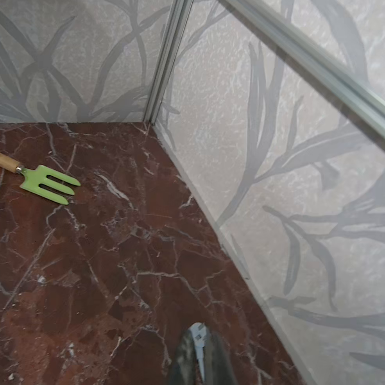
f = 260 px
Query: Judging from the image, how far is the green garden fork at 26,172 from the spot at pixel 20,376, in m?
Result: 0.334m
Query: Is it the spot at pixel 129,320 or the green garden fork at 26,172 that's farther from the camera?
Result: the green garden fork at 26,172
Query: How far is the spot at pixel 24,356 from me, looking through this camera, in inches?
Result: 14.2in
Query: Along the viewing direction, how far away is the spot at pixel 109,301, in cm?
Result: 44.3cm
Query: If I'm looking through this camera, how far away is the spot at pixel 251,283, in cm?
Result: 59.6cm
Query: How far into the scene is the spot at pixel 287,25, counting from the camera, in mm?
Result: 414mm
